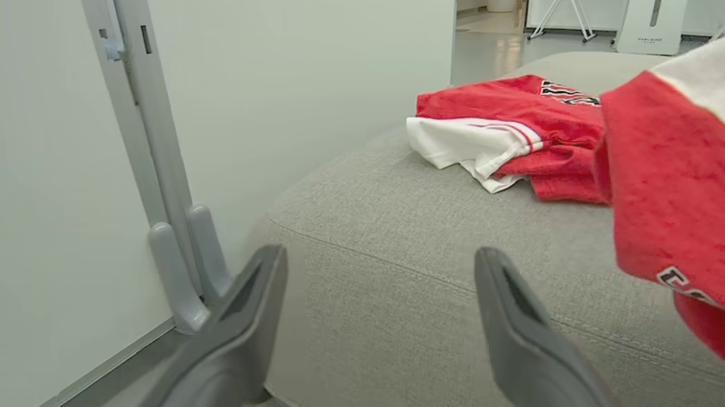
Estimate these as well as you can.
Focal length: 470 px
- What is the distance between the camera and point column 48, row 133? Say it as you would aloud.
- Fifty-four centimetres
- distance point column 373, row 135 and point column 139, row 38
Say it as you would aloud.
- Fifty-nine centimetres
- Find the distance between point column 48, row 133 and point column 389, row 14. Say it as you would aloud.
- Seventy-five centimetres
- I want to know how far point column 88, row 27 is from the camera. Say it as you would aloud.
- Fifty-five centimetres
